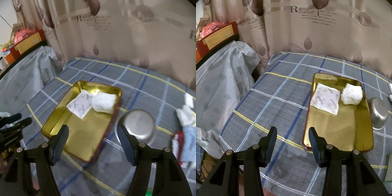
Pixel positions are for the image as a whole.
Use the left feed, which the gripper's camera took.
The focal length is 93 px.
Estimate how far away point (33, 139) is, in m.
0.272
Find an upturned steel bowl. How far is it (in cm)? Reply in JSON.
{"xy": [138, 125], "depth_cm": 20.7}
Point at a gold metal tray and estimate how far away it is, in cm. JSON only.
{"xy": [81, 135], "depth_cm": 26.1}
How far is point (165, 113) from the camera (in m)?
0.243
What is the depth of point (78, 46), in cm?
52.5
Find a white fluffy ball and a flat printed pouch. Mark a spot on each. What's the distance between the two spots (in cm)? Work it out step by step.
White fluffy ball: at (104, 102), depth ≈ 26.3 cm
Flat printed pouch: at (80, 105), depth ≈ 31.5 cm
Offset across the image ≈ 7.6 cm
Depth offset = 31.5 - 26.3 = 5.2 cm
Distance = √(offset across the image² + depth offset²) = √(7.6² + 5.2²) = 9.2 cm
